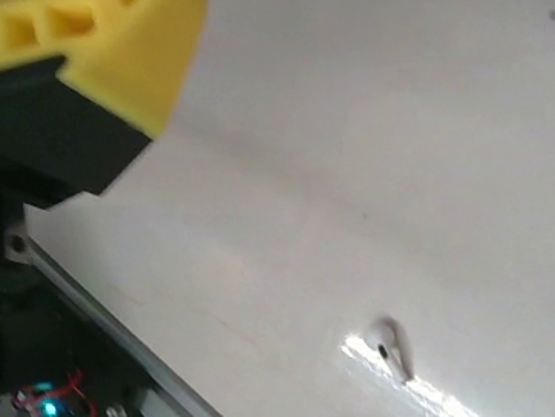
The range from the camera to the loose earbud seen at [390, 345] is 309 mm.
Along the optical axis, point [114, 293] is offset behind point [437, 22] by 144 mm.
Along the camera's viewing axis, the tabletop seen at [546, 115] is 270 mm out.
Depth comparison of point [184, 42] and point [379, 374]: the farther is point [379, 374].
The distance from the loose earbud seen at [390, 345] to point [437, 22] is 167 mm.
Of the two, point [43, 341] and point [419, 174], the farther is point [43, 341].
